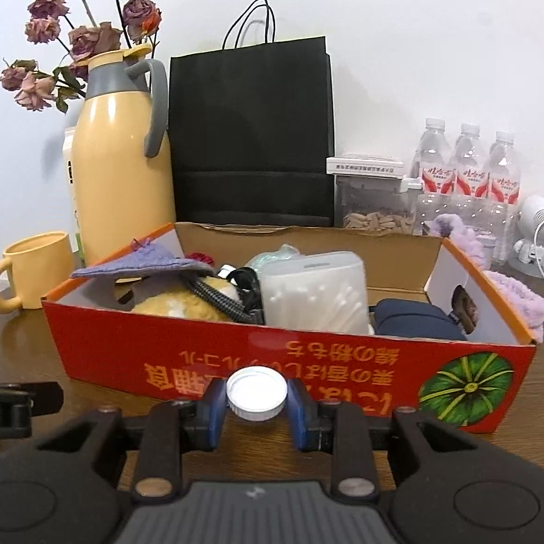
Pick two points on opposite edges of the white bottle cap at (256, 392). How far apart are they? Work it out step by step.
Actual size ~ 2.2 cm
Endpoints: (256, 365), (256, 422)
Apparent size = 422 - 365 = 57 px
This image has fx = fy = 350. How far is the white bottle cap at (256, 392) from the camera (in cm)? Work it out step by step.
Depth = focal length * actual size / apparent size = 350 * 2.2 / 57 = 13.5 cm
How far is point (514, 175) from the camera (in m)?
0.406
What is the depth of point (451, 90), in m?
0.415
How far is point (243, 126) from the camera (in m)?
0.451
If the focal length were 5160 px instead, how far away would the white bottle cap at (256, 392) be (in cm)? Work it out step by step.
Depth = focal length * actual size / apparent size = 5160 * 2.2 / 57 = 199.2 cm
